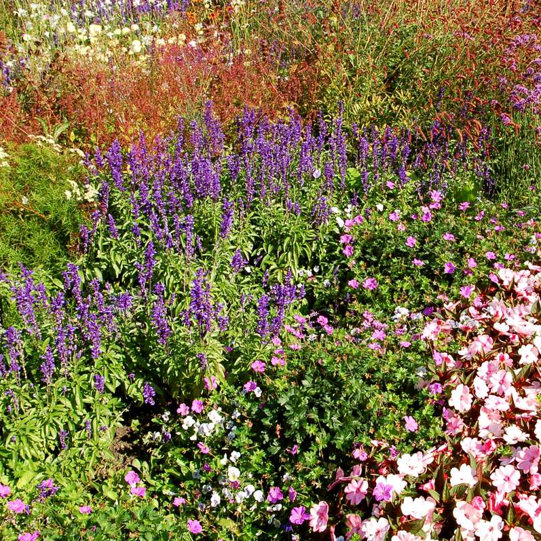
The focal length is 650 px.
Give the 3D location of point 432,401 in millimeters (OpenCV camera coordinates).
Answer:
(744, 601, 2960)

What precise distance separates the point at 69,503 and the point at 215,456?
2.29 ft

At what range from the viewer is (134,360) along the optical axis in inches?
136

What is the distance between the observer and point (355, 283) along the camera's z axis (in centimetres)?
398

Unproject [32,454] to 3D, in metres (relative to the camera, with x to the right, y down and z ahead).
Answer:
(-1.13, 0.88, 3.04)

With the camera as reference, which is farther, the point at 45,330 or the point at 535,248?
the point at 535,248

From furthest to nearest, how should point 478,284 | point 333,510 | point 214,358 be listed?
point 478,284 → point 214,358 → point 333,510

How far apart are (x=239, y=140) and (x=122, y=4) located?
171 inches

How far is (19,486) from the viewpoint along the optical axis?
3003mm

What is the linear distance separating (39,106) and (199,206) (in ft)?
7.97

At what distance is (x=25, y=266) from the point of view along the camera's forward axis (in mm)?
4054

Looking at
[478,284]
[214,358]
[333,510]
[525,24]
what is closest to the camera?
[333,510]

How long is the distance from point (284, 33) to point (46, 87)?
274cm

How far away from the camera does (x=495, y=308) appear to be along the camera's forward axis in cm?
353

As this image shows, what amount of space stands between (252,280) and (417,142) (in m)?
2.37

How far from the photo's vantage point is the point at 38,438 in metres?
3.05

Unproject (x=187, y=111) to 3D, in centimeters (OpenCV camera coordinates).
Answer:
(-72, -138, 563)

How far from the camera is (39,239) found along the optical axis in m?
4.19

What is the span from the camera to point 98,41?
7.42 metres

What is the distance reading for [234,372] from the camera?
344cm

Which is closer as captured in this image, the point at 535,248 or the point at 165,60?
the point at 535,248

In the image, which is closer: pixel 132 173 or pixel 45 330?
pixel 45 330

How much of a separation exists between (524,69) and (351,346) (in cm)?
353
